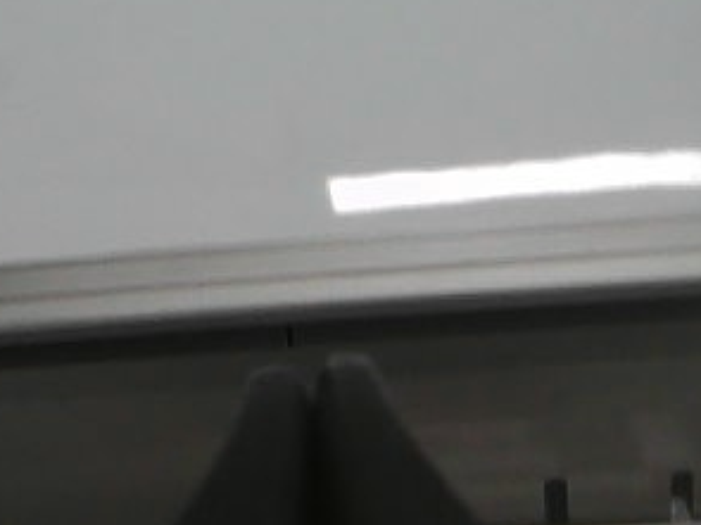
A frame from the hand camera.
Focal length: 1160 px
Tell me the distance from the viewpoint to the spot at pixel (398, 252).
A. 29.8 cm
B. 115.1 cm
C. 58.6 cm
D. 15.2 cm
A. 29.8 cm
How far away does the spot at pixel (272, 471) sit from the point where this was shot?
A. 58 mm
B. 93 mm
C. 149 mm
B. 93 mm
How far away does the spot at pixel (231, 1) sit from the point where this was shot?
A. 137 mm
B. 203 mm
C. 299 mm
C. 299 mm
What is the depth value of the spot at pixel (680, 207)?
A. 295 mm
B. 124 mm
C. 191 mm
A. 295 mm
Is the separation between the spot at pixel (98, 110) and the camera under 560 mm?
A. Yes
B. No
A. Yes
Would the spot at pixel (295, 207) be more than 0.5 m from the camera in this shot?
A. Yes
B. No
B. No
